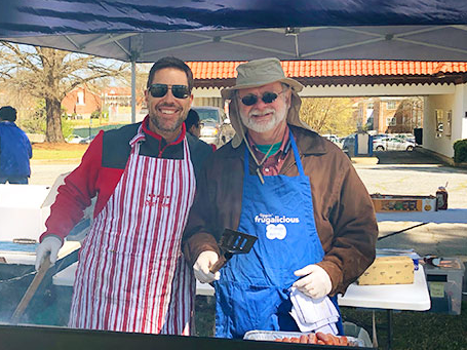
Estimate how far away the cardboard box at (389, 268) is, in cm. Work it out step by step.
Edges: (359, 277), (414, 275)
Real size ≈ 25.2 cm
Size in pixels = sqrt((414 - 359)^2 + (277 - 275)^2) = 55 px
Focal length ≈ 590 px
Distance from the camera = focal length * real size / size in pixels = 590 * 25.2 / 55 = 270.3 cm
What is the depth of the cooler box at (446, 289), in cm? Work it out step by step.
Edges: (444, 257), (444, 314)
Real size ≈ 39.1 cm
Size in pixels = 314 - 257 = 57 px
Distance from the camera = focal length * real size / size in pixels = 590 * 39.1 / 57 = 404.7 cm
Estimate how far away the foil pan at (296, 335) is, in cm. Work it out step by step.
Edges: (245, 334), (364, 341)
Real size ≈ 31.9 cm
Size in pixels = sqrt((364 - 245)^2 + (341 - 334)^2) = 119 px
Distance from the camera = focal length * real size / size in pixels = 590 * 31.9 / 119 = 158.2 cm
